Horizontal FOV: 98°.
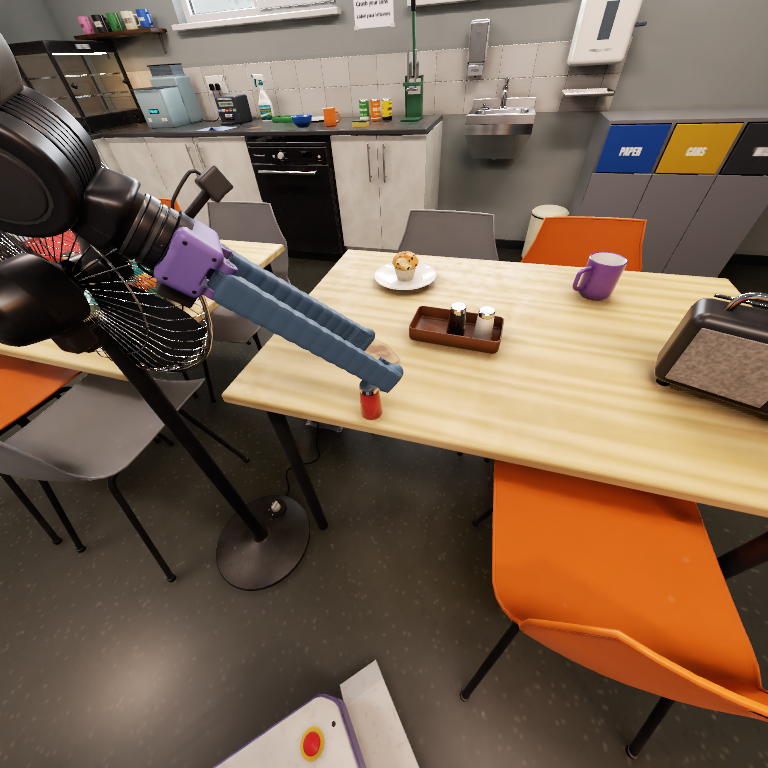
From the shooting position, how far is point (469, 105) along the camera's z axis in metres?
2.27

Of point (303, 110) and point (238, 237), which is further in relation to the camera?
point (303, 110)

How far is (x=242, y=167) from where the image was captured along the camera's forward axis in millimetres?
2425

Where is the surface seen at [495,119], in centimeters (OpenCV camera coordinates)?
(67.4, -159.9, 200.3)

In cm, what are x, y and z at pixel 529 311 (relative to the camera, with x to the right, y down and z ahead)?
(36.1, -18.0, 82.3)

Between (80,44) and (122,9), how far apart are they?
1.375 feet

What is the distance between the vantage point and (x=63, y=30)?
2664 millimetres

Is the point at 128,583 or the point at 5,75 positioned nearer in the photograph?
the point at 5,75

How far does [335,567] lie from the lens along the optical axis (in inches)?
43.63

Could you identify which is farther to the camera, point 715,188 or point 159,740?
point 715,188

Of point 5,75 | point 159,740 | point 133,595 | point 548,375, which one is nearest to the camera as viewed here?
point 5,75

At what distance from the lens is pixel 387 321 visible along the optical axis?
822mm

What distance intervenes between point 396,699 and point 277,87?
3586mm

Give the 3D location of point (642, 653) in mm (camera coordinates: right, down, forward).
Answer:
(239, 249, 307)

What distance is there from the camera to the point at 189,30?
2430mm

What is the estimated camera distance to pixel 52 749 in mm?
838

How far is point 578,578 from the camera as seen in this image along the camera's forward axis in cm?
66.1

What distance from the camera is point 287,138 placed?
7.561 ft

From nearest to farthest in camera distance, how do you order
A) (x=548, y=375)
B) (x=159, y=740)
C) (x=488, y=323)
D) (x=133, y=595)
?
1. (x=548, y=375)
2. (x=488, y=323)
3. (x=159, y=740)
4. (x=133, y=595)

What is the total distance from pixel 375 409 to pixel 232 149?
2.69 metres

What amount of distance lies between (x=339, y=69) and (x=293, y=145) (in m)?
0.71

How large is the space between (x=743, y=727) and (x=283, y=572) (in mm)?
1259

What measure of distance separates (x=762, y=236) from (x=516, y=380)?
3.06 metres
